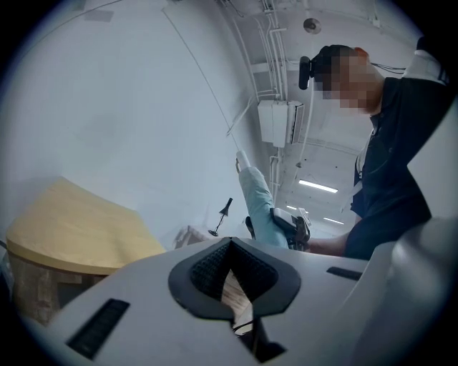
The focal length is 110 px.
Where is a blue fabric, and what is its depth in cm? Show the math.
Position in the image: (258, 197)
Edge pixels: (249, 214), (273, 206)
Size in pixels = sqrt((273 - 249)^2 + (214 - 206)^2) = 25 px
Physical size ≈ 5.6 cm
Distance from the camera = focal length * physical size / size in pixels = 110 * 5.6 / 25 = 24.6 cm
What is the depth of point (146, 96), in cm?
51.6
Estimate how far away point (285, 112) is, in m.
1.48
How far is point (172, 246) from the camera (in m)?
1.05
